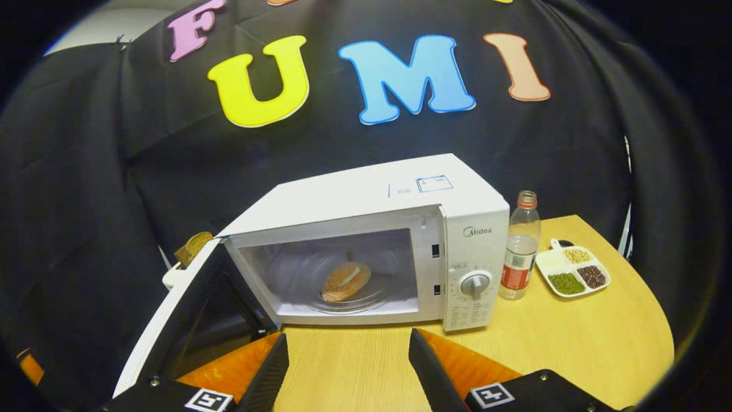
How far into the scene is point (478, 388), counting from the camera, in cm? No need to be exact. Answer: 6 cm
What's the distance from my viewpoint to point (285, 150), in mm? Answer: 654 mm
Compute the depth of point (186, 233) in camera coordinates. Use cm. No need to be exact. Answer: 72 cm
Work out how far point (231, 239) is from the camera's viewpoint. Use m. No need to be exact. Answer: 0.34 m
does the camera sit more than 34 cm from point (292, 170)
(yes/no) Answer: yes
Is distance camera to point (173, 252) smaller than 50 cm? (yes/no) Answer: no
